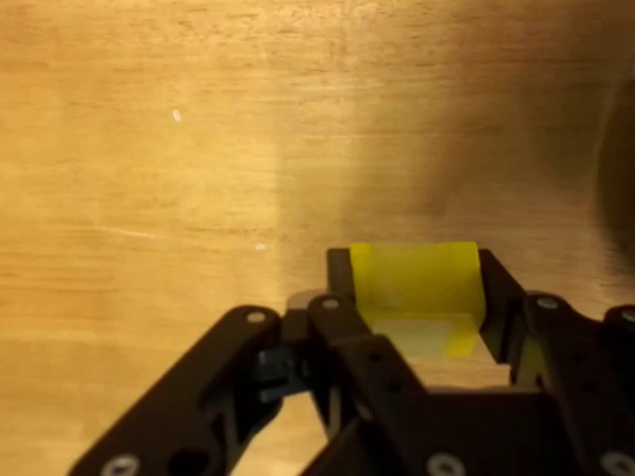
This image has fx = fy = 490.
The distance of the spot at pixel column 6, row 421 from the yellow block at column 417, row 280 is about 30.6 cm.
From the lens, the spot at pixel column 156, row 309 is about 27.5 cm away.
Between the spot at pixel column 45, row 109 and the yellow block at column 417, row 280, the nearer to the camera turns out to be the yellow block at column 417, row 280.
